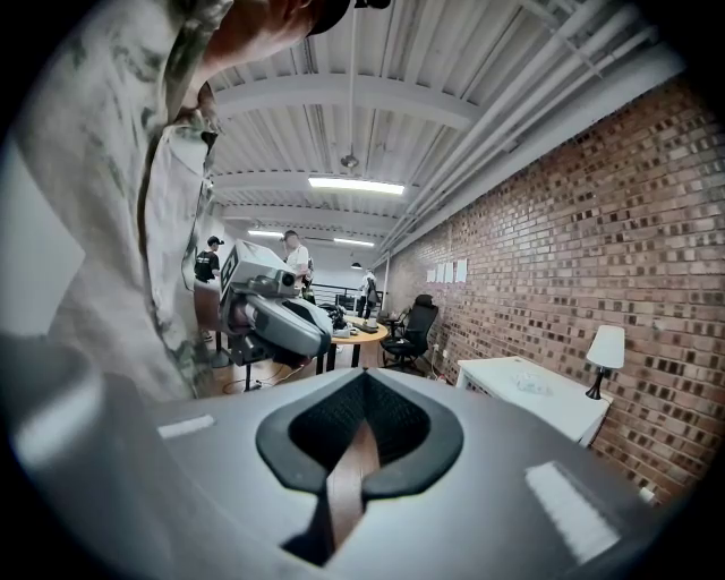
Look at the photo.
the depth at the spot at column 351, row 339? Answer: The spot at column 351, row 339 sits about 50.6 inches away.
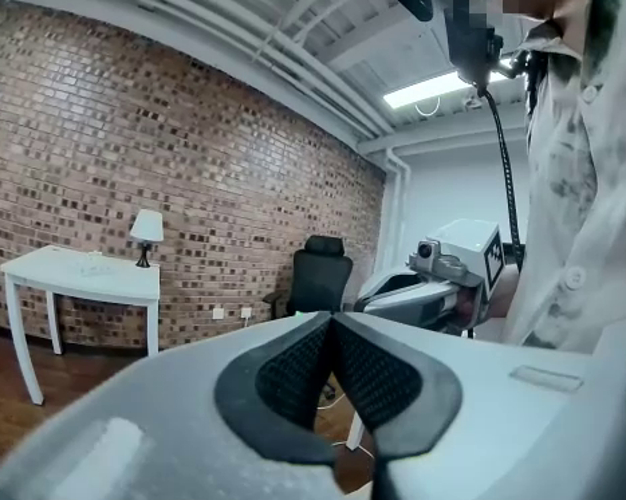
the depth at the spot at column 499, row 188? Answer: The spot at column 499, row 188 sits about 66.8 inches away.
